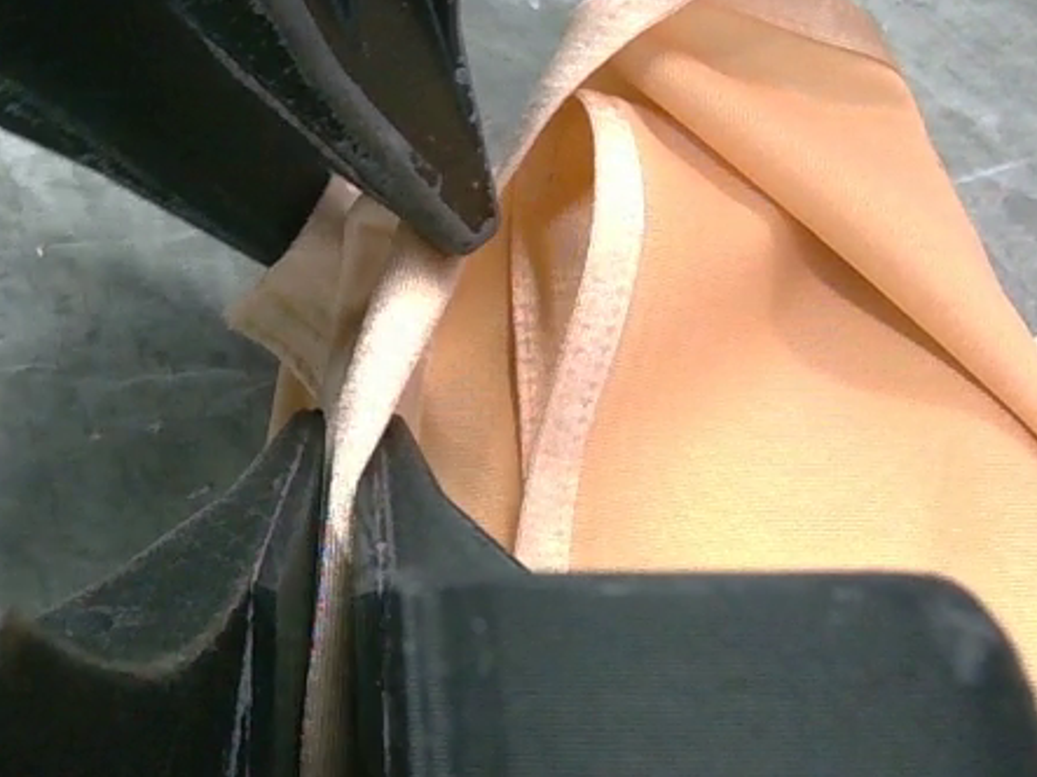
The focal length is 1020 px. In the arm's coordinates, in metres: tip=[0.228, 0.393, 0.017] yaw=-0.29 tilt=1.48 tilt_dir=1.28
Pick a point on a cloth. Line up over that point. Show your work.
Cloth: at (719, 382)
Going straight down, the gripper lands at: (351, 436)
Error right in the image ≈ 0.057 m
Error up in the image ≈ 0.010 m
Image right, in the arm's axes = (cos(yaw), sin(yaw)) = (cos(-0.29), sin(-0.29)) = (0.958, -0.286)
Image up, in the arm's axes = (-sin(yaw), cos(yaw)) = (0.286, 0.958)
Move = error right × image right + error up × image up = 0.057 × (0.958, -0.286) + 0.010 × (0.286, 0.958) = (0.057, -0.007) m
New position = tip + move = (0.228, 0.393) + (0.057, -0.007) = (0.285, 0.386) m
Length of the move = √(0.057² + (-0.007)²) = 0.057 m
Already lined up (within 0.02 m)? 0.057 ≥ 0.02, so no
